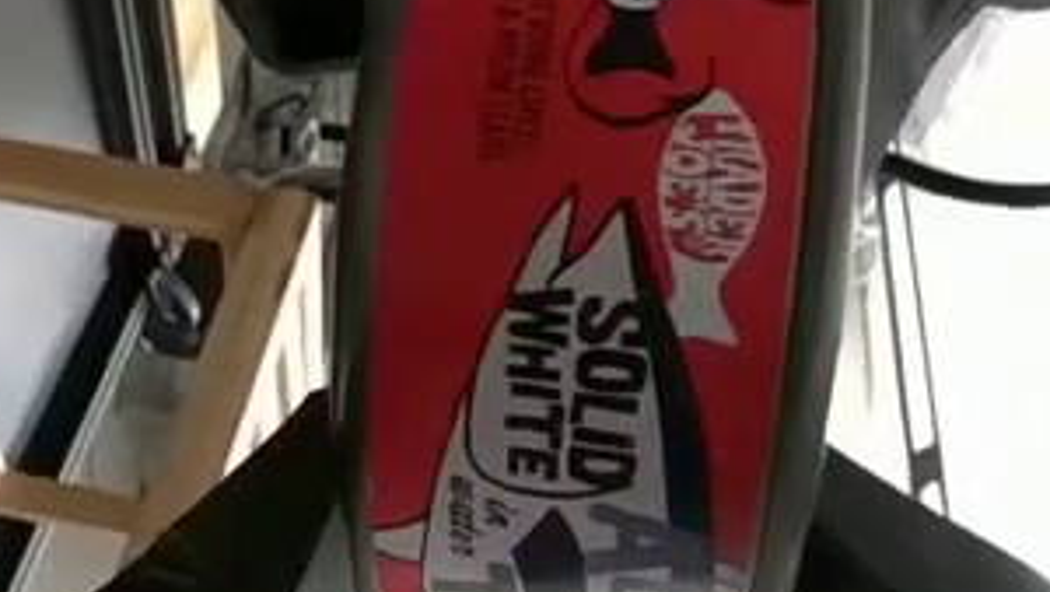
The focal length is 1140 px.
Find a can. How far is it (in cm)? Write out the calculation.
Pixel: (600, 190)
Endpoints: (343, 187), (844, 245)
Span in the image = √((844 − 343)² + (245 − 187)²) = 504 px
Physical span ≈ 3.5 cm
Distance from the camera = focal length × physical span / span in the image = 1140 × 3.5 / 504 = 7.9 cm
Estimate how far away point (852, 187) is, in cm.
7.8
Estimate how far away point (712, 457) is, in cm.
8.0
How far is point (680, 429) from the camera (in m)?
0.080
